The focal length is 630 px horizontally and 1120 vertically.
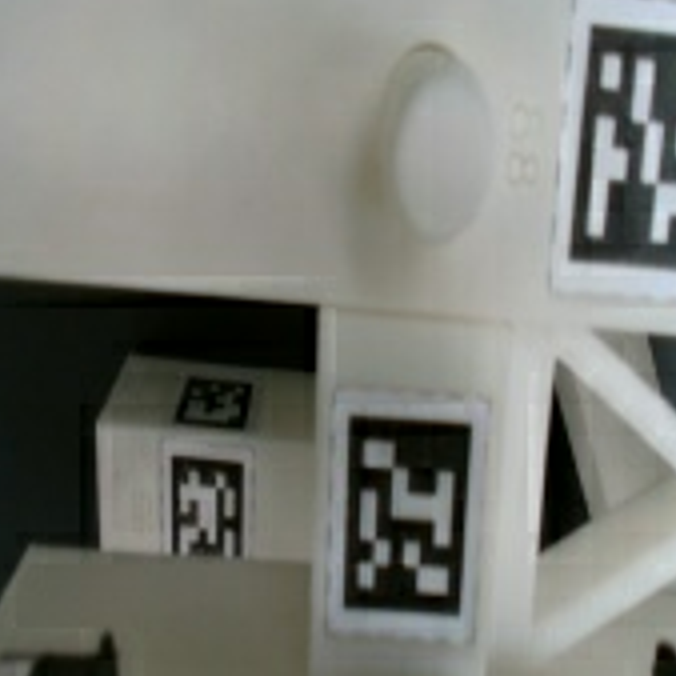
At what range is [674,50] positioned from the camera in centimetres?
9.2

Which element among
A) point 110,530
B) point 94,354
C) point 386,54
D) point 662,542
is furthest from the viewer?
point 94,354

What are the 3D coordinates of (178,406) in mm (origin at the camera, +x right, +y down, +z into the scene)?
(-46, 11, 182)

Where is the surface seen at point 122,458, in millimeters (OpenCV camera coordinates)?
(-58, 18, 171)

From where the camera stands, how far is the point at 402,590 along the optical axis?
0.104m

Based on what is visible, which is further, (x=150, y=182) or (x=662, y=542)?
(x=662, y=542)

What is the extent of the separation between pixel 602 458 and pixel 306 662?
10.3 cm

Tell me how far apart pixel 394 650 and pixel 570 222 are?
0.157ft

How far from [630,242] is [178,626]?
0.287 feet

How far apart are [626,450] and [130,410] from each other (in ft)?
0.458

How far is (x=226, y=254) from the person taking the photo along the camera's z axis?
0.094m

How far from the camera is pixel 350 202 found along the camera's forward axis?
0.305 ft

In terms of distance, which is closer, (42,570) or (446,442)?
(446,442)

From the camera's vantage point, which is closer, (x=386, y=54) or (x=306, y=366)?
(x=386, y=54)

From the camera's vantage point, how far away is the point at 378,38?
90mm

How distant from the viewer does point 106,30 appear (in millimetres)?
89

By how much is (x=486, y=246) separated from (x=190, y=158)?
0.044 meters

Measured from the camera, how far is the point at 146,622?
0.392ft

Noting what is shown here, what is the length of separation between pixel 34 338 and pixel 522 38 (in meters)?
0.168

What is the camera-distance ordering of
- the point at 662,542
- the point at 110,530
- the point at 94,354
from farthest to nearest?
1. the point at 94,354
2. the point at 110,530
3. the point at 662,542

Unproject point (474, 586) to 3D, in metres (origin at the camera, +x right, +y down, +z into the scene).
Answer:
(0.023, 0.023, 0.104)

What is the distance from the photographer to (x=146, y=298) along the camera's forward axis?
0.201 m

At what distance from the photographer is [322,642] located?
0.347 ft
